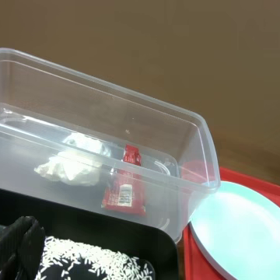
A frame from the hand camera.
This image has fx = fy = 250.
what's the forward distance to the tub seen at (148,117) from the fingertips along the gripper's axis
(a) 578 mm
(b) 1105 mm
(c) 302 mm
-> c
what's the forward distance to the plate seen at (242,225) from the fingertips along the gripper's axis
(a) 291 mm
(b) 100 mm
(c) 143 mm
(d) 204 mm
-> d
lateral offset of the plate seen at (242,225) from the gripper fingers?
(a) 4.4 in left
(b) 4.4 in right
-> b
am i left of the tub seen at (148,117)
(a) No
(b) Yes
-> a
